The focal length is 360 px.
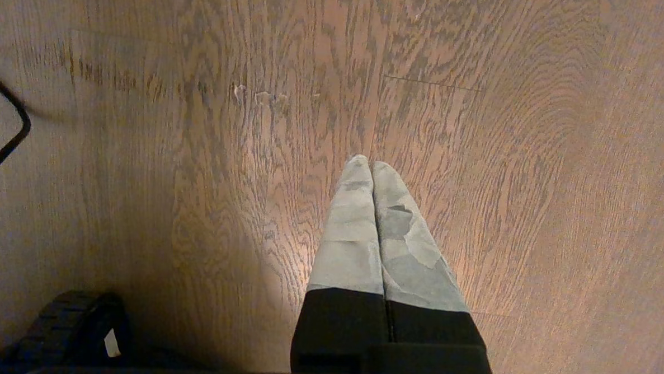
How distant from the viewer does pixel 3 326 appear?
0.55 metres

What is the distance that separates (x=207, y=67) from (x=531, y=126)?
0.41 meters

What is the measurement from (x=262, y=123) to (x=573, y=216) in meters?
0.43

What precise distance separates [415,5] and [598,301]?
1.618 ft

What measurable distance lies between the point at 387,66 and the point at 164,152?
0.986ft

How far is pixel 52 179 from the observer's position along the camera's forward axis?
18.68 inches

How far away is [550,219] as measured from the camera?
486 millimetres

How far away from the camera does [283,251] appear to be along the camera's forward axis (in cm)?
50.3

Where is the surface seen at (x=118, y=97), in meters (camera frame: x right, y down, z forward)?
(-0.261, -0.110, 0.442)

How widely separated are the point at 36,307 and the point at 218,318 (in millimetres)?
272

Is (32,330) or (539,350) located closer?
(32,330)

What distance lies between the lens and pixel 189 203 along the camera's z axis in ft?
1.59

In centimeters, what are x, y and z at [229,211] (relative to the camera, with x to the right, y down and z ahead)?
(-13.8, 3.3, 48.6)

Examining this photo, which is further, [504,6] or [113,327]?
[113,327]

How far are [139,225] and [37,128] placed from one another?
6.70 inches

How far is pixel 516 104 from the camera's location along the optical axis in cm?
44.3

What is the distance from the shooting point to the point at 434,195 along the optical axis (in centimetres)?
47.8

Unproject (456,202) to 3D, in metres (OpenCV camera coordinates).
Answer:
(0.167, 0.021, 0.480)

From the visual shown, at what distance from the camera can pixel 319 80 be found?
17.15 inches

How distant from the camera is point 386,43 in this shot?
42.2 centimetres
